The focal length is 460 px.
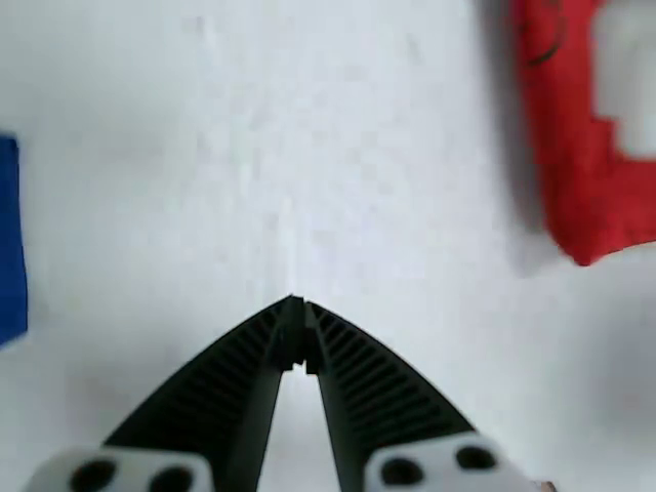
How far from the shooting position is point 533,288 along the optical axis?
21.4 cm

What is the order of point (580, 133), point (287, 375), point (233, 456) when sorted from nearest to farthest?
point (233, 456), point (580, 133), point (287, 375)

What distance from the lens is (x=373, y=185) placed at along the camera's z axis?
208mm

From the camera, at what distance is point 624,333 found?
21.7cm

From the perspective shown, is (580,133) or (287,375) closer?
(580,133)

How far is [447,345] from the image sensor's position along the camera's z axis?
0.734 feet

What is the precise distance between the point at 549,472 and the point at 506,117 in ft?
0.584

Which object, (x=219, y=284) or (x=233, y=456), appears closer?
(x=233, y=456)

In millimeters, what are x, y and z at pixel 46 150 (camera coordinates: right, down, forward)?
(-131, -45, 217)

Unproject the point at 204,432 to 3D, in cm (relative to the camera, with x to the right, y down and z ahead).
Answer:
(-2.2, 3.4, 8.4)

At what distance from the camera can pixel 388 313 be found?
0.222 m

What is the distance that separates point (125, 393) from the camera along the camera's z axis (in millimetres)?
244

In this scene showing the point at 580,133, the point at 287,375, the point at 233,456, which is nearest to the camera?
the point at 233,456

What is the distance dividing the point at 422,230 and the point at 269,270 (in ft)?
0.245

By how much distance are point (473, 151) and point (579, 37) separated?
0.189ft

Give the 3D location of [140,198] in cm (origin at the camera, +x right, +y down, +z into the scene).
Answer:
(-8.8, -2.2, 21.8)

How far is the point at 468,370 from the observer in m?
0.226

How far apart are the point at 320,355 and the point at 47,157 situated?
0.588 ft

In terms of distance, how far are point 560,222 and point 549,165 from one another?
0.081ft

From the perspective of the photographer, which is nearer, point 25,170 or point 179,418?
point 179,418

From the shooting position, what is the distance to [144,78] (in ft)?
0.675

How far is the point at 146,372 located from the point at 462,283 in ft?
0.543

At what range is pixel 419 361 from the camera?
227 mm
